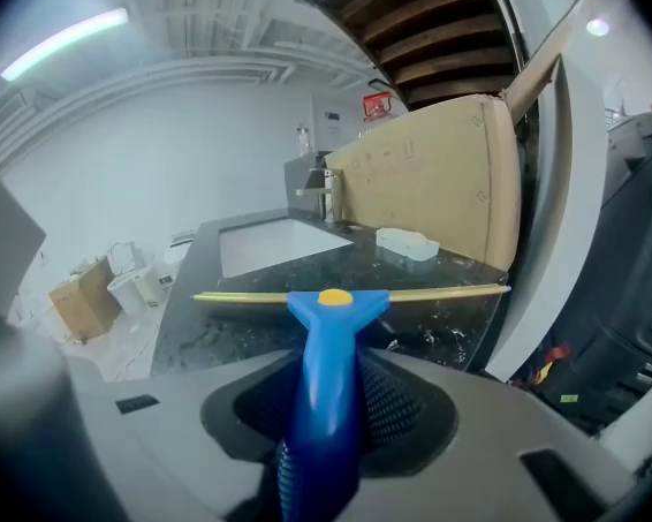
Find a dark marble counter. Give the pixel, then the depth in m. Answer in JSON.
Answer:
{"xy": [248, 314], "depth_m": 0.191}

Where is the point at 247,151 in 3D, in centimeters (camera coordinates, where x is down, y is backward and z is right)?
(-149.1, -202.9, -107.5)

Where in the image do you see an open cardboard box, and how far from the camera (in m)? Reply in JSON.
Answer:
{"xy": [445, 176], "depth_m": 0.265}

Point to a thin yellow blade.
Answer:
(445, 294)

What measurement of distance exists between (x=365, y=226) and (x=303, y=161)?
2.365 feet

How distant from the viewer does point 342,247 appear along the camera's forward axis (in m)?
0.379

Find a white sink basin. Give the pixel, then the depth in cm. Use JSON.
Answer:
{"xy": [278, 242], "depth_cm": 44.9}

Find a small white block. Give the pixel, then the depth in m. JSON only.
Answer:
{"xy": [408, 242], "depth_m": 0.301}

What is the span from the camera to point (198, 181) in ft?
5.985

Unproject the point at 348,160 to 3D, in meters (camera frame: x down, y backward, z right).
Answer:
(-0.301, -0.477, 0.066)

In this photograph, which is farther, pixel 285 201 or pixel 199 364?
pixel 285 201

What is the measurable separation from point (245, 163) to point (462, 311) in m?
2.682

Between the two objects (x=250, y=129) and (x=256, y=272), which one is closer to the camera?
(x=256, y=272)

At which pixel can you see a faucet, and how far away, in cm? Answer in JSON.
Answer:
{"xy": [332, 194], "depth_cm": 54.1}

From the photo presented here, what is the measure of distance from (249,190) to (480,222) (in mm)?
2588

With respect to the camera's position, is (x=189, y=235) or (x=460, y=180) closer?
(x=460, y=180)

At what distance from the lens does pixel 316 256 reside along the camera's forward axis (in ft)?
1.118

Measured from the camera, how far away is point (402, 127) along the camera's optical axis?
0.287m

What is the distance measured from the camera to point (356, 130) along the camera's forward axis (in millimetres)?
2782

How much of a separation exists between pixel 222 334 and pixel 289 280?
0.402ft

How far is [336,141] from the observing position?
105.24 inches

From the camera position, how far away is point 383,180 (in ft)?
1.309

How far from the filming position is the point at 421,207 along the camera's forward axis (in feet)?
1.117
